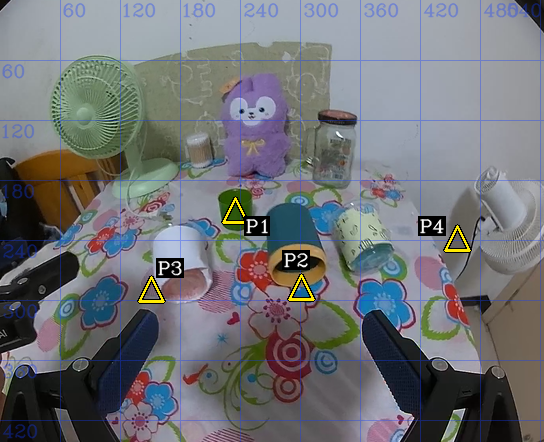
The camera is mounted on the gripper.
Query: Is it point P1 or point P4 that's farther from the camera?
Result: point P4
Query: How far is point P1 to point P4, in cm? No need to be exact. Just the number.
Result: 79
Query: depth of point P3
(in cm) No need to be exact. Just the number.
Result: 28
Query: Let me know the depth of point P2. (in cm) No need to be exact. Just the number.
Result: 28
